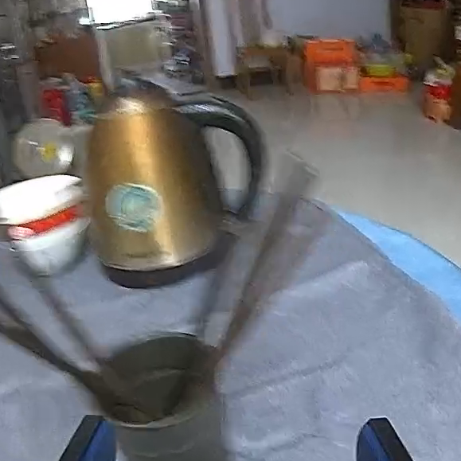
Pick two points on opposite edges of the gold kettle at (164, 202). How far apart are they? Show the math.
True size ≈ 21.3 cm
Edge pixels: (145, 286), (188, 98)
Size in pixels = √((188 - 145)² + (286 - 98)²) = 193 px
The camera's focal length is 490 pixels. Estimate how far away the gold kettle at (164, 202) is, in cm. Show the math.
Depth = focal length × true size / size in pixels = 490 × 21.3 / 193 = 54.1 cm
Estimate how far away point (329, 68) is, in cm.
385.6
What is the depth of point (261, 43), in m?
4.046
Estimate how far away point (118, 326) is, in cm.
50.3
